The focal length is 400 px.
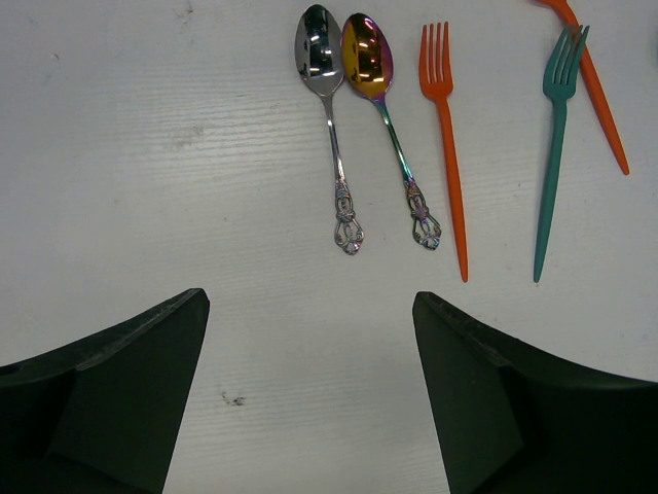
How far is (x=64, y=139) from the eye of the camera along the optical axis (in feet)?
0.888

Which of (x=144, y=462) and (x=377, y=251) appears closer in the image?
(x=144, y=462)

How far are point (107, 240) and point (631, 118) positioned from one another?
384 mm

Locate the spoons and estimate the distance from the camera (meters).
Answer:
(319, 45), 0.256 meters

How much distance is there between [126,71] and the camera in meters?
0.271

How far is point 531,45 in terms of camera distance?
0.282 metres

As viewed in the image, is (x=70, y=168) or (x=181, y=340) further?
(x=70, y=168)

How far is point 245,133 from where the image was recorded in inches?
10.88

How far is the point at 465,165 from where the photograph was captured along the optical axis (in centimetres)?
28.4

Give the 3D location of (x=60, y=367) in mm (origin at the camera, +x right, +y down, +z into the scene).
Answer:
(-50, 22, 75)

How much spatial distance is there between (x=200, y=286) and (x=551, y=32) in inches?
12.07

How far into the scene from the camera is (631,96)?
287 mm

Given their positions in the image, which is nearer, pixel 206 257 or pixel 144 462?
pixel 144 462

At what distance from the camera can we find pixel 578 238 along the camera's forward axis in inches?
11.44

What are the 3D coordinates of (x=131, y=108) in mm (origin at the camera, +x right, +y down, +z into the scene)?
(-132, -99, 272)

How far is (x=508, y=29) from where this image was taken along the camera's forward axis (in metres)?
0.281

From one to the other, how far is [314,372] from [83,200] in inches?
7.85

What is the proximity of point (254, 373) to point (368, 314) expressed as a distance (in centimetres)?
9.1
